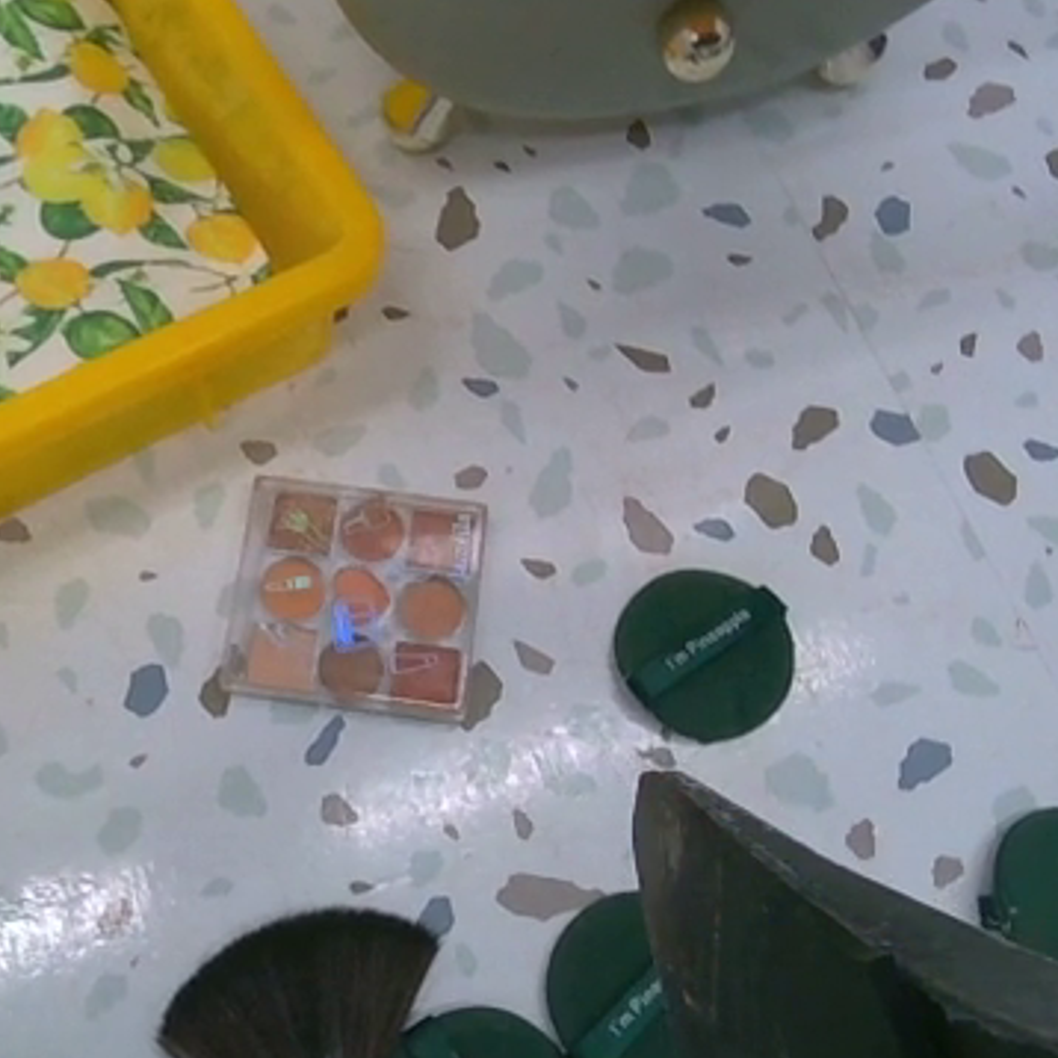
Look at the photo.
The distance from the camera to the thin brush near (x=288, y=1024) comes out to 11.5 inches.
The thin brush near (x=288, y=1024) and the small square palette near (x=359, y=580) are 4.9 inches apart.
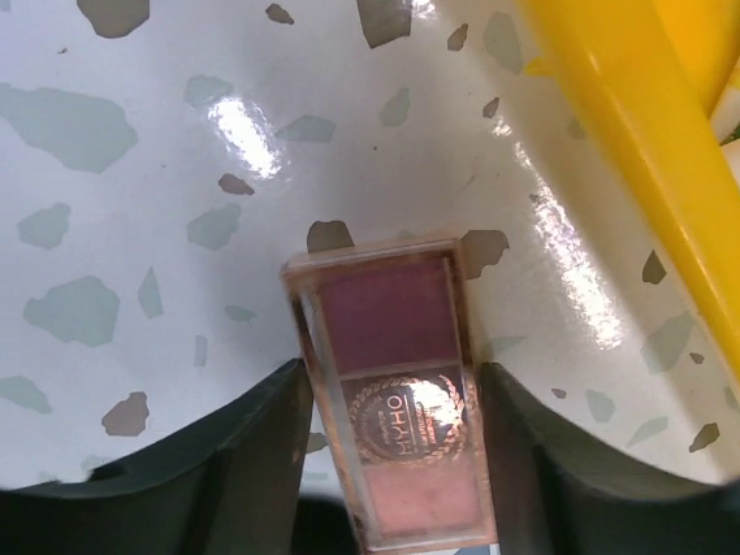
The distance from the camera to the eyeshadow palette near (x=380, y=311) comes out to 5.3 inches.
